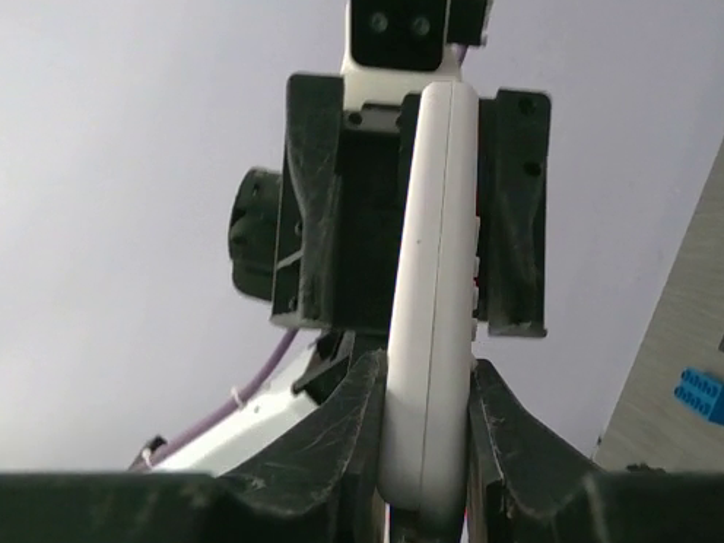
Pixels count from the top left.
1. Looking at this photo, what's the depth of point <161, 448>, in millimetres?
464 millimeters.
2. what is distance of point <631, 114> to the camera
(Unit: millimetres)
756 millimeters.
3. Which of point <605, 460> and point <113, 235> is the camera farther from?
Point <113, 235>.
4. Tell me how far into the scene point <64, 276> sits, measured from the camera. (Unit: millimetres)
789 millimeters.
